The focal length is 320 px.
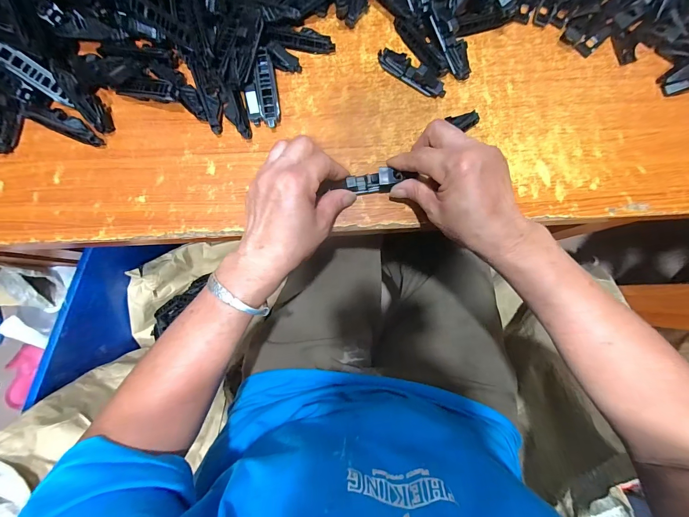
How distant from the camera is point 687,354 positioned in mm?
616

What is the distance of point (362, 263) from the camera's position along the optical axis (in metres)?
0.447

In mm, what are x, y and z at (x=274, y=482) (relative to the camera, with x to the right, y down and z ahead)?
(-51, 164, 233)

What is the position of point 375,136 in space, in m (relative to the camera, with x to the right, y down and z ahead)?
(0.034, -0.132, 0.342)

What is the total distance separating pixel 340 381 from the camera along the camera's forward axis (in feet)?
1.264

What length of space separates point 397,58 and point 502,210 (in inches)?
8.07

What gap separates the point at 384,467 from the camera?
264 mm

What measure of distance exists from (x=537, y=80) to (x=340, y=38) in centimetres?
22.2

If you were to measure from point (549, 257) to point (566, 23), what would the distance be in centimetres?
29.3

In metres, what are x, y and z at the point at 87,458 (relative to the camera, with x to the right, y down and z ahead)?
(-0.185, 0.144, 0.228)

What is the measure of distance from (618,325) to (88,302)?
33.43 inches

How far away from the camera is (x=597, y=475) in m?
0.364

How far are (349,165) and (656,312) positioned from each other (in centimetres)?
75.6

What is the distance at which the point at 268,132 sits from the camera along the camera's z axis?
34.3 cm

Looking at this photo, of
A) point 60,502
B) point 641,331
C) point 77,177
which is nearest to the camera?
point 60,502

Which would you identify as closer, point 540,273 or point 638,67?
point 540,273

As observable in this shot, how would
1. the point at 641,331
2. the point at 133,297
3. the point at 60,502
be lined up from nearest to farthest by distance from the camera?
the point at 60,502 < the point at 641,331 < the point at 133,297

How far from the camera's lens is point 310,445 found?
0.881 ft

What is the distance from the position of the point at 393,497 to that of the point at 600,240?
41.20 inches

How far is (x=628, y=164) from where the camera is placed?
340 mm

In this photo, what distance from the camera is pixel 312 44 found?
0.344 m

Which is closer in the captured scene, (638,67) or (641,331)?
(641,331)

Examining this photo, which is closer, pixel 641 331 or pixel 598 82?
pixel 641 331
